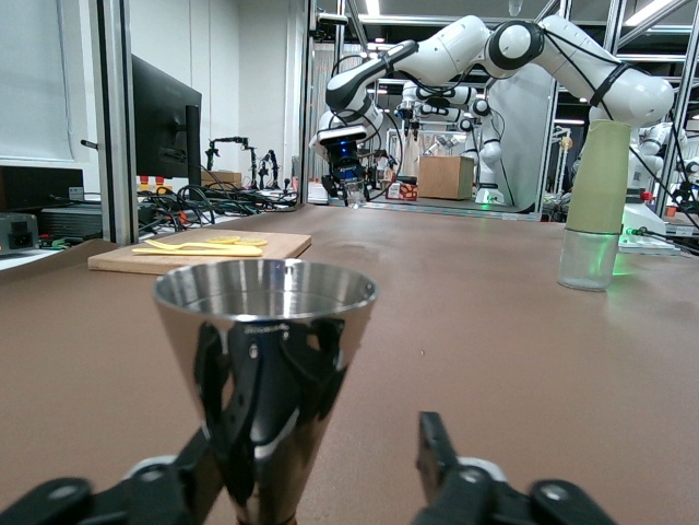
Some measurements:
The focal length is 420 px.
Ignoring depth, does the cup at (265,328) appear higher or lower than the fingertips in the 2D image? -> Higher.
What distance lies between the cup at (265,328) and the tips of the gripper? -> 10.8 centimetres.
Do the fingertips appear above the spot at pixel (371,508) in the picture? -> Yes.
